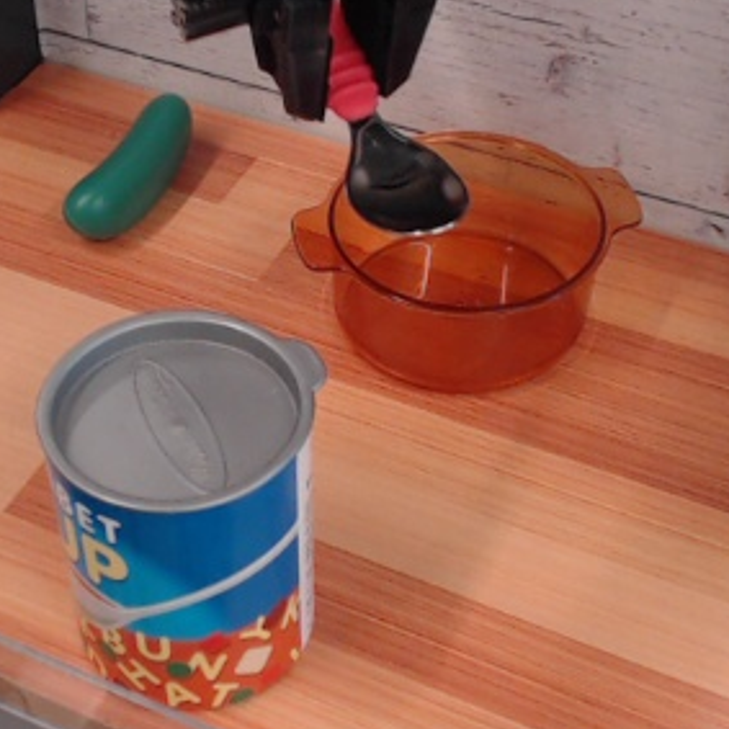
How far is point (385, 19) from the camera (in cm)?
45.0
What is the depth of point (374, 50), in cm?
46.5
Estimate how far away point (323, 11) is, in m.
0.423
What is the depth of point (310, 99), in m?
0.451
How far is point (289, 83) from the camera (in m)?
0.442
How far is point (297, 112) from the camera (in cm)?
45.4
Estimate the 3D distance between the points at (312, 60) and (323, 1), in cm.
2.1
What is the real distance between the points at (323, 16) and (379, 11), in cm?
3.3
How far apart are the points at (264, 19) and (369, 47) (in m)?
0.049
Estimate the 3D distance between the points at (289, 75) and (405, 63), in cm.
3.9
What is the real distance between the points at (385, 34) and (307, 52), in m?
0.032
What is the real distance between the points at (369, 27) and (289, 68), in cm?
4.0
